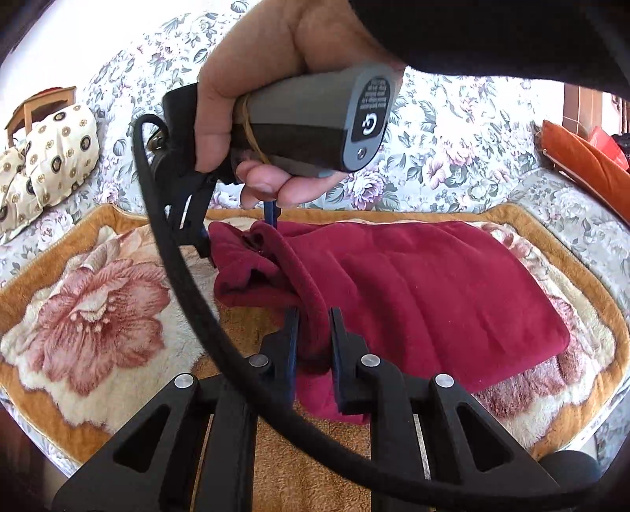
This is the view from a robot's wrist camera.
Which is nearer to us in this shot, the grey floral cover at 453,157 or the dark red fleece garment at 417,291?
dark red fleece garment

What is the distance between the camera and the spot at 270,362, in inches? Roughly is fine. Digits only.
3

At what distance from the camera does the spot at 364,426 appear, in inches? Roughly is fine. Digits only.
5

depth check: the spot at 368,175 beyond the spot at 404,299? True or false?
true

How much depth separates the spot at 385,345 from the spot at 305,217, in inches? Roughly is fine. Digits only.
10

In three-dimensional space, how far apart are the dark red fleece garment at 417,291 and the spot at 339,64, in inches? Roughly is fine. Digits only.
8

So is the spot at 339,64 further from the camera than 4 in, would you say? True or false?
false

